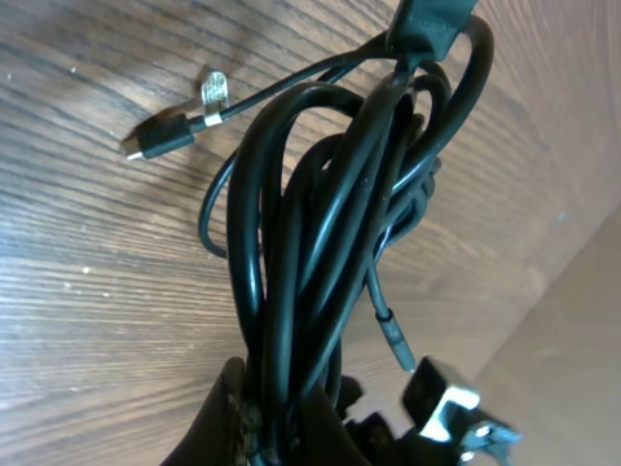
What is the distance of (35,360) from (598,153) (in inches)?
25.32

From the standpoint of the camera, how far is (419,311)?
0.478 m

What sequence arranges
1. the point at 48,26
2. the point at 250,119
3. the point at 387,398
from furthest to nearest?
the point at 387,398, the point at 250,119, the point at 48,26

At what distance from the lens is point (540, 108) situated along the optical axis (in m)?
0.382

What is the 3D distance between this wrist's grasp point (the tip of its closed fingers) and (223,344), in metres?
0.194

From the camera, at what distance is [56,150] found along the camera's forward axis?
5.75 inches

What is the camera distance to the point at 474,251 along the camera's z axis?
47.7 centimetres

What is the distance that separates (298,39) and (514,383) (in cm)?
88.4

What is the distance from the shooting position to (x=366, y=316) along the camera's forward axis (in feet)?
1.309

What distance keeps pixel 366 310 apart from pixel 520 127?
8.21 inches

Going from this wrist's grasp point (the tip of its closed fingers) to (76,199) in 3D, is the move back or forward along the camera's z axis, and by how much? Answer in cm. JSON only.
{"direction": "forward", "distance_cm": 6.6}

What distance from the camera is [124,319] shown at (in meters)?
0.210

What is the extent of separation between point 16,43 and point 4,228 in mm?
67

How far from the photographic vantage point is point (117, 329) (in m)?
0.211

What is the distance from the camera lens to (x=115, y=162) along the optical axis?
0.163 m

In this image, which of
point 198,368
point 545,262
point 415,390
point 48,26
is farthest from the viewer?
point 545,262

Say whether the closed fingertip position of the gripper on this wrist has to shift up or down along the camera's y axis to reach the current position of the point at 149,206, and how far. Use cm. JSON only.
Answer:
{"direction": "up", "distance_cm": 4.6}

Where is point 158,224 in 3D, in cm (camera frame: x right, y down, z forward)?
(-7.1, -0.4, 19.2)

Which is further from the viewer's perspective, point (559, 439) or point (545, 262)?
point (559, 439)

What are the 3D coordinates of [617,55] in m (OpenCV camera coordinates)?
(0.293, -0.170, 0.423)

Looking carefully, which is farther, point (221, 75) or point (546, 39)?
point (546, 39)

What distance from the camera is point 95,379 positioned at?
0.724ft

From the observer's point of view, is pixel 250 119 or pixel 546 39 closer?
pixel 250 119

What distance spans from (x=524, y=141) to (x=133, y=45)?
1.197 ft

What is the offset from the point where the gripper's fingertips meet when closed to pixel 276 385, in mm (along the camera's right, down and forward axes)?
(2, -7, -20)

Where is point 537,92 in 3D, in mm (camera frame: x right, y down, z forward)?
(187, -116, 360)

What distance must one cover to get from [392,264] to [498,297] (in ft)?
1.191
